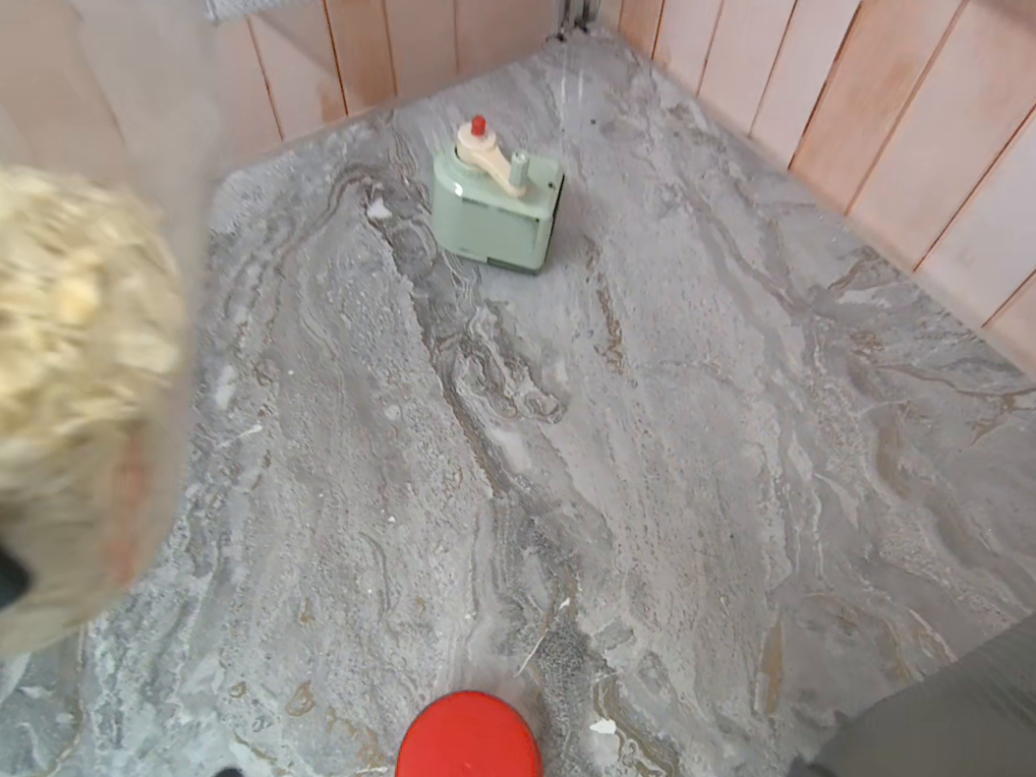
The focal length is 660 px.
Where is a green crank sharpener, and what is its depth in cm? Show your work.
Pixel: (496, 199)
Endpoints: (433, 178), (556, 206)
Span in pixels = √((556 − 433)² + (206 − 178)²) = 126 px
True span ≈ 8.5 cm
Depth = focal length × true span ÷ span in pixels = 660 × 8.5 ÷ 126 = 44.5 cm
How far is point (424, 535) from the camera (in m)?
0.386
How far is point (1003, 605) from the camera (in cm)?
37.5
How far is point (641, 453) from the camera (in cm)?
41.6
